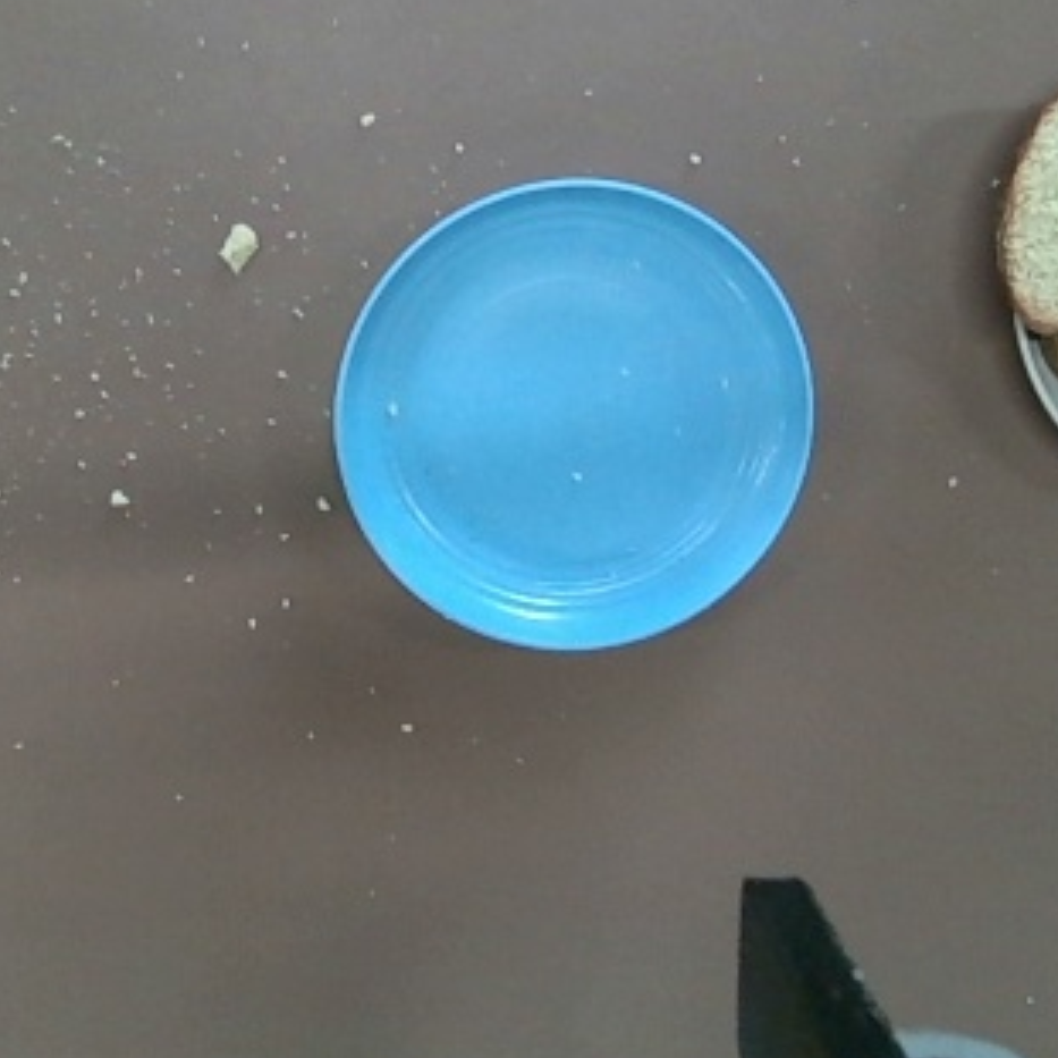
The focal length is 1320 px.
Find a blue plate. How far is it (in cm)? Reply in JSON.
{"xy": [576, 379], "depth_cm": 55.8}
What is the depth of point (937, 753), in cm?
59.6
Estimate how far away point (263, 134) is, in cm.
54.4
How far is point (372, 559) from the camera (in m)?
0.578
